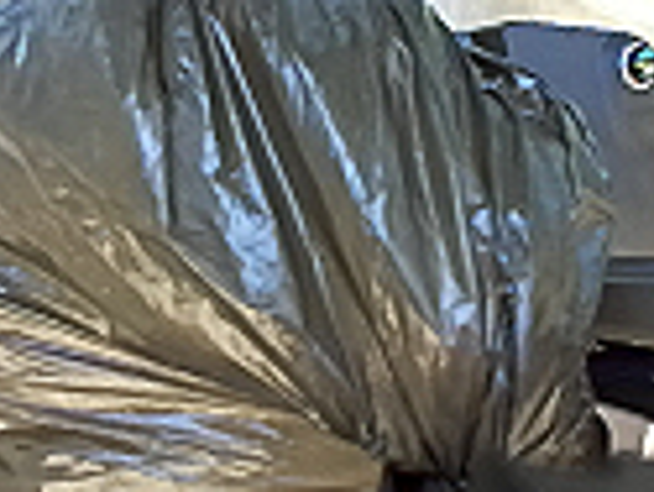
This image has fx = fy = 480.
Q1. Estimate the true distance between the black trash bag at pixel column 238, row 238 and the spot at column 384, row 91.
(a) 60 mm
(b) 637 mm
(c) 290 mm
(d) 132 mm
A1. a

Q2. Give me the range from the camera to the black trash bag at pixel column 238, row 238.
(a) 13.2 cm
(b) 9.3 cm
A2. a

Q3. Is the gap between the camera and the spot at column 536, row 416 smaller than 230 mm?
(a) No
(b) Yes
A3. b

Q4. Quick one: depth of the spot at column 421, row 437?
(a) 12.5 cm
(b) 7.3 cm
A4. a

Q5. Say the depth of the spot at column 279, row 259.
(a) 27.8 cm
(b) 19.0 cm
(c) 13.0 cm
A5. c

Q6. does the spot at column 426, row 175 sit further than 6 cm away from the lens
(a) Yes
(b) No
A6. a

